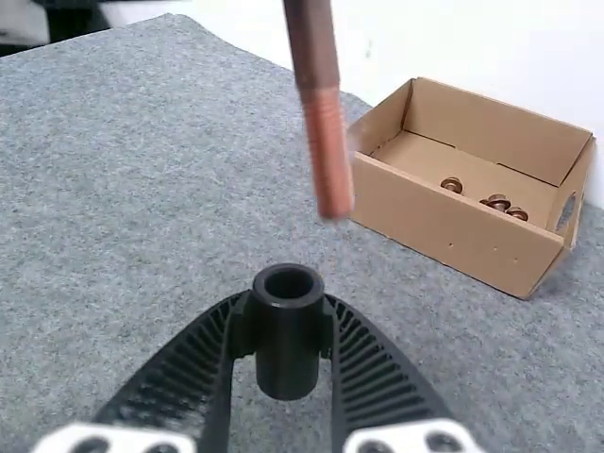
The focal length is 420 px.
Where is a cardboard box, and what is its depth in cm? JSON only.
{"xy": [432, 131], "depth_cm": 49.2}
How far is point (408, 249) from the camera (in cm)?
36.9
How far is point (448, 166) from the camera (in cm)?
46.4
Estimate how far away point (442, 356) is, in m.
0.297
